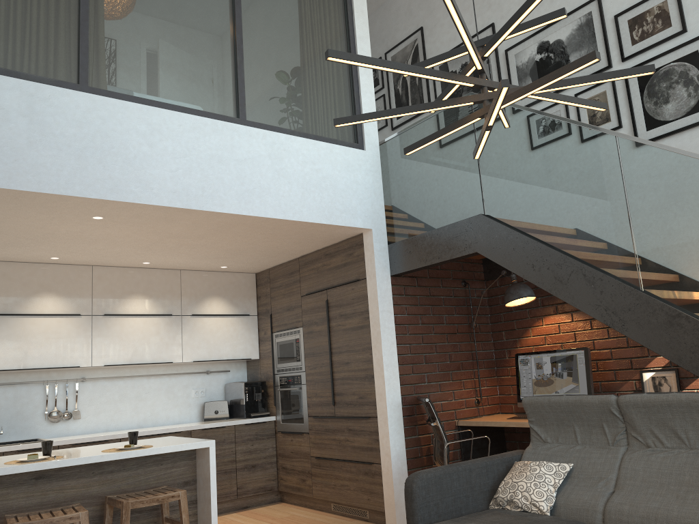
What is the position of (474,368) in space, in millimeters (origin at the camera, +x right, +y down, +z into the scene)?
(1143, 975, 5522)

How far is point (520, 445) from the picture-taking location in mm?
5423

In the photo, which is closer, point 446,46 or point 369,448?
point 369,448

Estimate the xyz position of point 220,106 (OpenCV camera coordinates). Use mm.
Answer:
(-960, -1159, 4518)

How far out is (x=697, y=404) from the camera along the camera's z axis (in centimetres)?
298

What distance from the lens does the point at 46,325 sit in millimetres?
5379

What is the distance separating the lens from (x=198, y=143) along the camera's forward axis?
14.1 feet

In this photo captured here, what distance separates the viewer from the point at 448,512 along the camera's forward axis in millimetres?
3298

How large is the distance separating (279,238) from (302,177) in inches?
26.3

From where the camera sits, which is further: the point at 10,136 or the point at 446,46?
the point at 446,46

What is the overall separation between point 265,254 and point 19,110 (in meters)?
2.63

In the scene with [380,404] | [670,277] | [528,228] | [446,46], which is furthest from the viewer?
[446,46]

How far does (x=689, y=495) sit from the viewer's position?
2842 millimetres

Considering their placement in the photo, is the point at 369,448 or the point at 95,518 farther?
the point at 369,448

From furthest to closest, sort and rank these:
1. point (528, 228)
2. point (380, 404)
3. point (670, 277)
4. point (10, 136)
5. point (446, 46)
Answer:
1. point (446, 46)
2. point (380, 404)
3. point (528, 228)
4. point (10, 136)
5. point (670, 277)

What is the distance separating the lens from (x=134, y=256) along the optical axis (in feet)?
17.9

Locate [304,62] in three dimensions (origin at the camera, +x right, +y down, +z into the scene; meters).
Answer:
(-0.38, -1.68, 5.08)

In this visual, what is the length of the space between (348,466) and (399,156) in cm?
270

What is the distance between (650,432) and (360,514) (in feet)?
8.91

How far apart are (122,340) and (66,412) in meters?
0.82

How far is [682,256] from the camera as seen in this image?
129 inches

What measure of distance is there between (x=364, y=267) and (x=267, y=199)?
3.61 feet

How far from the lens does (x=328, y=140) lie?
504 cm
